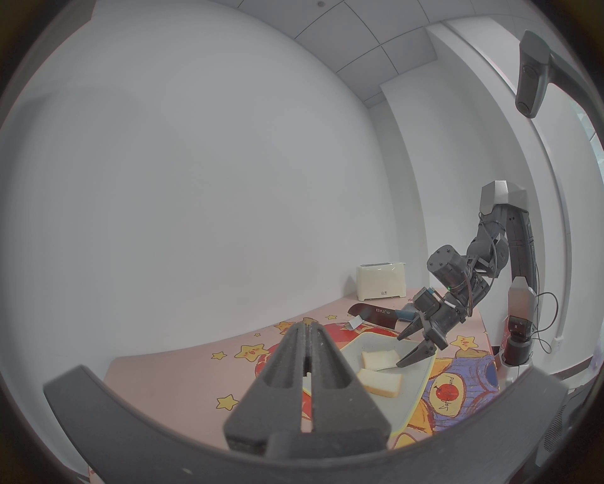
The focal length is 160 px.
Please report how much more distance separates the camera from the surface at column 389, row 184 than from the surface at column 230, row 131. (Unit: cm) Return JSON.

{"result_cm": 111.5}

Depth to the surface at column 229, row 162, please. (Unit: cm) Return JSON.

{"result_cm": 48.2}

What distance separates the surface at column 389, row 184 from the surface at column 229, row 162 (cm)? Return JSON.

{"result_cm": 167.1}

hey which is further back, the surface at column 232, row 355 or the surface at column 254, row 174
Return JSON.

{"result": "surface at column 254, row 174"}

